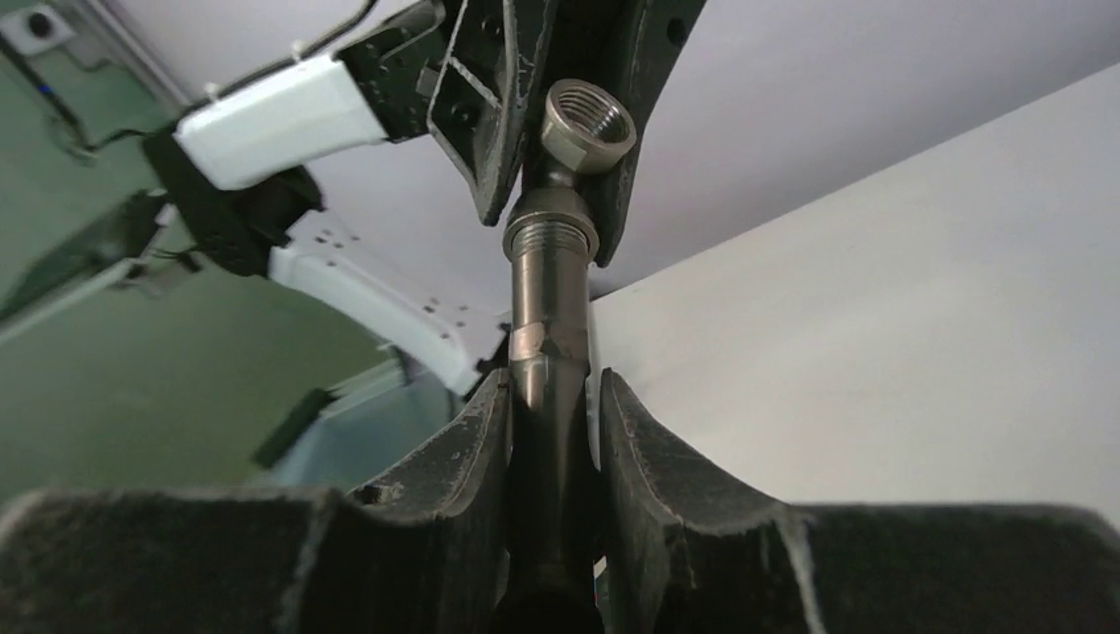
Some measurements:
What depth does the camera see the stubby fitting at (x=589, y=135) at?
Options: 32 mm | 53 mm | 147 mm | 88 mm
147 mm
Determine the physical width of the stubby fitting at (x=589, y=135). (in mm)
25 mm
